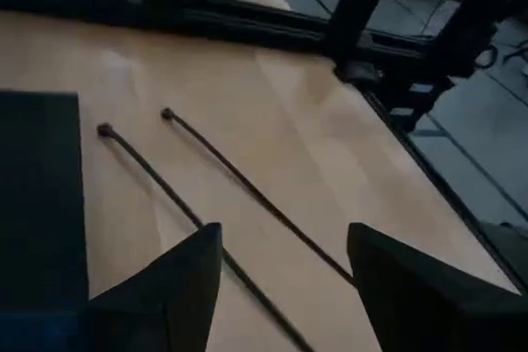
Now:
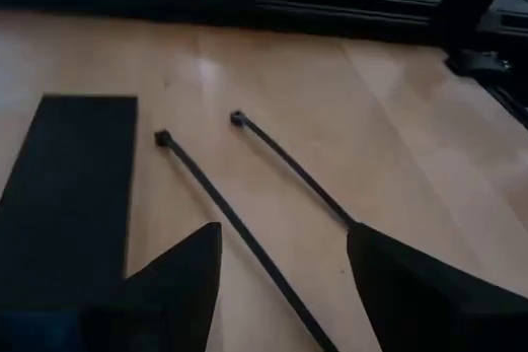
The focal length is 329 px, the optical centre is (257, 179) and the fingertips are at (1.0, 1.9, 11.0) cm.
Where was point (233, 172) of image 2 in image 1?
[169, 158]
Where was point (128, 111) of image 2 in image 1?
[71, 109]
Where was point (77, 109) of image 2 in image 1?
[24, 103]
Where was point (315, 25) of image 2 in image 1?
[230, 34]
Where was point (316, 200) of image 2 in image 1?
[235, 180]
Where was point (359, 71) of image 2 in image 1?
[266, 76]
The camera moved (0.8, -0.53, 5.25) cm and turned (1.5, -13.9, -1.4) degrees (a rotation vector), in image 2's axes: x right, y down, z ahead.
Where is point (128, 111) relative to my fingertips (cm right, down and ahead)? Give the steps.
In image 1: (71, 109)
Lens distortion: small
Corrected for the turn = (71, 109) rotated by (-1.5, 13.9, 1.4) degrees = (167, 121)
Parallax in x = 167 − 128 = 39 px
Pixels from centre = 167 − 257 = -90 px
Depth = (focal length × move right − pixels from centre × move ahead) ÷ parallax = (329 × 0.8 − (-90) × 5.25) ÷ 39 = (263.2 − (-472.5)) ÷ 39 = 735.7 ÷ 39 = 18.9 cm
Right of the camera = (x − centre x) × depth ÷ focal length = (128 − 257) × 18.9 ÷ 329 = -7.4 cm
Down from the camera = (y − centre y) × depth ÷ focal length = (111 − 179) × 18.9 ÷ 329 = -3.9 cm
Offset = (right, down, depth) − fingertips = (-7.4, -3.9, 18.9) − (1.0, 1.9, 11.0) = (-8.4, -5.8, 7.9) cm
Is that point where the fingertips would close? no
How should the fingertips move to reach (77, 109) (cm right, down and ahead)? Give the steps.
In image 1: (24, 103)
Lens distortion: small
Corrected for the turn = (24, 103) rotated by (-1.5, 13.9, 1.4) degrees = (130, 117)
Parallax in x = 130 − 77 = 53 px
Pixels from centre = 130 − 257 = -127 px
Depth = (focal length × move right − pixels from centre × move ahead) ÷ parallax = (329 × 0.8 − (-127) × 5.25) ÷ 53 = (263.2 − (-666.75)) ÷ 53 = 929.95 ÷ 53 = 17.5 cm
Right of the camera = (x − centre x) × depth ÷ focal length = (77 − 257) × 17.5 ÷ 329 = -9.6 cm
Down from the camera = (y − centre y) × depth ÷ focal length = (109 − 179) × 17.5 ÷ 329 = -3.7 cm
Offset = (right, down, depth) − fingertips = (-9.6, -3.7, 17.5) − (1.0, 1.9, 11.0) = (-10.6, -5.6, 6.5) cm
Is that point where the fingertips would close? no
